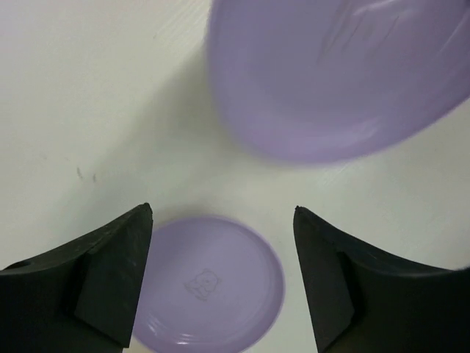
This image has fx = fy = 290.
Test item: indicate whether the lilac plate seen at (213, 293) is located left or right of the gripper. Use a full sentence.
With respect to the fingers, the lilac plate seen at (213, 293) is located on the left.
I need the approach-axis distance from the fingertips to the lilac plate seen at (213, 293). Use cm. Use a full sentence.
The remaining forward travel before the fingers are even with the lilac plate seen at (213, 293) is 3.9 cm.
